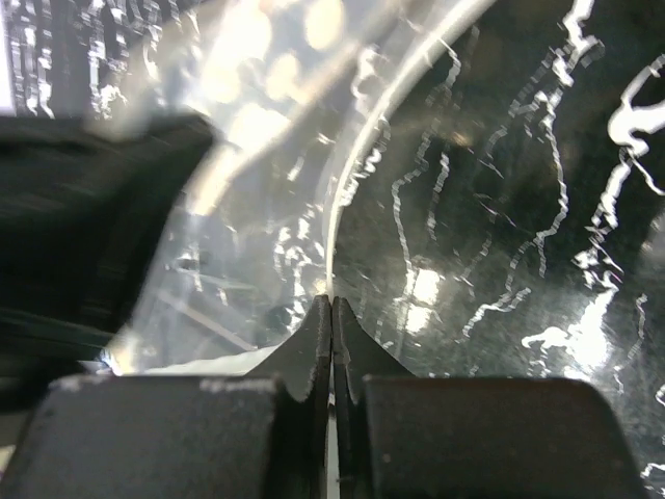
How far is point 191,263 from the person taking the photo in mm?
359

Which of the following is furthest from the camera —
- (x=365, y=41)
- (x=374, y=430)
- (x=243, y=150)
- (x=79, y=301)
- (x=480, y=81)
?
(x=243, y=150)

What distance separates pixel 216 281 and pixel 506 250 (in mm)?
234

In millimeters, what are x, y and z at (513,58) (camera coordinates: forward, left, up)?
(184, -81, 89)

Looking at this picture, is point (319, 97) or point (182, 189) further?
point (319, 97)

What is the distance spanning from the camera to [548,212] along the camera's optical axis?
0.187 meters

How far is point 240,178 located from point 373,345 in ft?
0.768

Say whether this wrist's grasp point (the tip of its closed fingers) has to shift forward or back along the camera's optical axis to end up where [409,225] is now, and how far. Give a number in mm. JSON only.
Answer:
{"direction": "forward", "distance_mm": 80}

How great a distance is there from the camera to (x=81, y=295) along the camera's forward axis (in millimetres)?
116

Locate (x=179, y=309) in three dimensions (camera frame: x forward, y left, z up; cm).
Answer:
(38.5, 14.9, -5.2)

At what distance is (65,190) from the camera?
0.095 m

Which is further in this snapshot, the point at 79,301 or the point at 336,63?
the point at 336,63

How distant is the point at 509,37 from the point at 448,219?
8.9 centimetres

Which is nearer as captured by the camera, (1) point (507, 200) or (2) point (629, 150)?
(2) point (629, 150)

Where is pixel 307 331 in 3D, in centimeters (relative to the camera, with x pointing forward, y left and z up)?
(10.8, 0.8, -2.0)

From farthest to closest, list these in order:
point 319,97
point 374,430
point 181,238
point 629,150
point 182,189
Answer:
point 181,238, point 319,97, point 629,150, point 182,189, point 374,430

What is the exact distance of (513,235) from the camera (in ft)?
0.650

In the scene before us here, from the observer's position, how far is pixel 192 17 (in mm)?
300

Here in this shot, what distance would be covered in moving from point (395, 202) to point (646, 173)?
0.378 ft

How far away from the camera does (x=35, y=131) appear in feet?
0.326

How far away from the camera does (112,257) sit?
0.404 feet

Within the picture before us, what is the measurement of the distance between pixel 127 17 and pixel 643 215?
0.404 m

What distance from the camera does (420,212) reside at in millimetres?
225

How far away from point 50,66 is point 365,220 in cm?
43.3

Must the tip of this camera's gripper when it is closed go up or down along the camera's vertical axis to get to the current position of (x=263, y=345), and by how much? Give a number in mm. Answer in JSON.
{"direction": "down", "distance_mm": 53}

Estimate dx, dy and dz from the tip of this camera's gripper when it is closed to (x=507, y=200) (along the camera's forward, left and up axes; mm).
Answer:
(48, -85, 45)

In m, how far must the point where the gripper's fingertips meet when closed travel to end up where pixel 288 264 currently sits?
0.145
